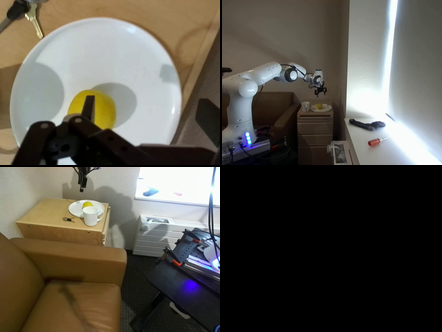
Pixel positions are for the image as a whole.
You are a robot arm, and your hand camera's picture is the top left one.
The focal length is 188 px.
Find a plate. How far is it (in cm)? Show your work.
Pixel: (103, 50)
Endpoints: (13, 83), (179, 80)
Span in pixels = √((179 - 13)² + (83 - 80)²) = 166 px
Real span ≈ 25.6 cm
Depth = focal length × real span / span in pixels = 188 × 25.6 / 166 = 29.0 cm
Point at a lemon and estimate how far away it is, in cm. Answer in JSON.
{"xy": [105, 111], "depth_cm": 24.3}
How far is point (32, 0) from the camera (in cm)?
26.0
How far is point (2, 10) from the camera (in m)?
0.263
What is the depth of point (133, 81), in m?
0.307
